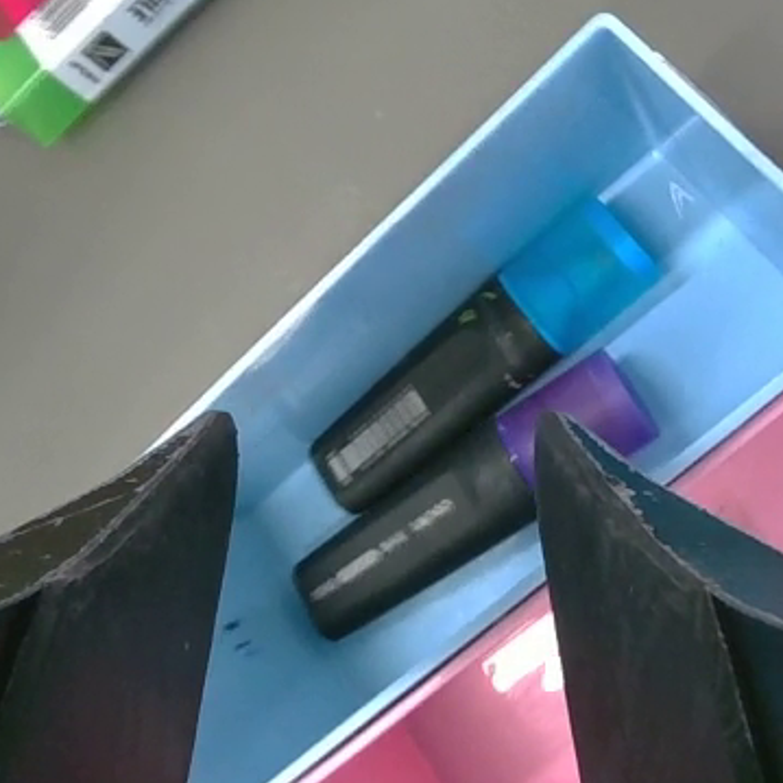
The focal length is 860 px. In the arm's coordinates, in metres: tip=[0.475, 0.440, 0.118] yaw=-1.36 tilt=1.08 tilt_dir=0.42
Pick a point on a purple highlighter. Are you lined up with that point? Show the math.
Purple highlighter: pixel (472, 498)
Going straight down, the gripper lands at: (488, 439)
Error right in the image ≈ -0.004 m
Error up in the image ≈ -0.014 m
Image right, in the arm's axes = (cos(yaw), sin(yaw)) = (cos(-1.36), sin(-1.36)) = (0.209, -0.978)
Image up, in the arm's axes = (-sin(yaw), cos(yaw)) = (0.978, 0.209)
Move = error right × image right + error up × image up = -0.004 × (0.209, -0.978) + (-0.014) × (0.978, 0.209) = (-0.015, 0.001) m
New position = tip + move = (0.475, 0.440) + (-0.015, 0.001) = (0.460, 0.441) m
Length of the move = √((-0.015)² + 0.001²) = 0.015 m
Lined up (within 0.02 m)? 0.015 < 0.02, so yes
